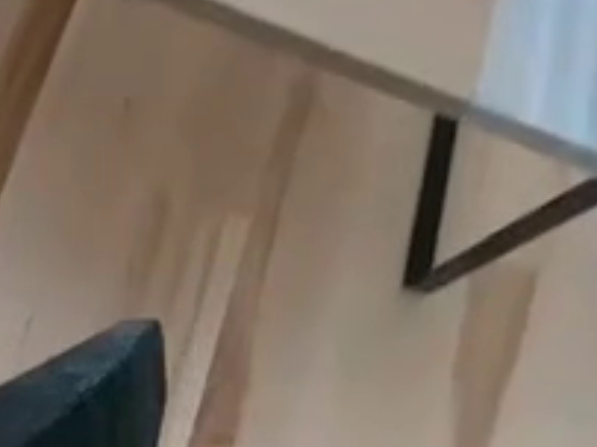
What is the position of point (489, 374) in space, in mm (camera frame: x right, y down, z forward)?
(78, 61, 379)

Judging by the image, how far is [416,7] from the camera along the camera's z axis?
24.0cm

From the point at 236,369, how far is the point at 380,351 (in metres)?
0.06

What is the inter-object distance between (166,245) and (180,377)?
4.8 cm

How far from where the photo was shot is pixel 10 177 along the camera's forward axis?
342mm

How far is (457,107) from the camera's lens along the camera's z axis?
239 millimetres

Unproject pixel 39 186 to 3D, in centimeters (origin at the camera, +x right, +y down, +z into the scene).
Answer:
(-9.0, -1.3, 34.5)

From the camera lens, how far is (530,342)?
38.9 cm

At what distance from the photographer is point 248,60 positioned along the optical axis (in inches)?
15.02

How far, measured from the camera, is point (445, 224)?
39.0 centimetres

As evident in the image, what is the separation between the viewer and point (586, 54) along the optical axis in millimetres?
251

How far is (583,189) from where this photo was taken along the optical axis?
263 millimetres

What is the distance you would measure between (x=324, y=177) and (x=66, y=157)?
98mm

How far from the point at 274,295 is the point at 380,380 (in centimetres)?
5.2

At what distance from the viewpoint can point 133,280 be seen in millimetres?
347

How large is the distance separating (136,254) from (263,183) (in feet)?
0.18

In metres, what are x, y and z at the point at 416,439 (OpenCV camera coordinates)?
(0.046, 0.083, 0.362)
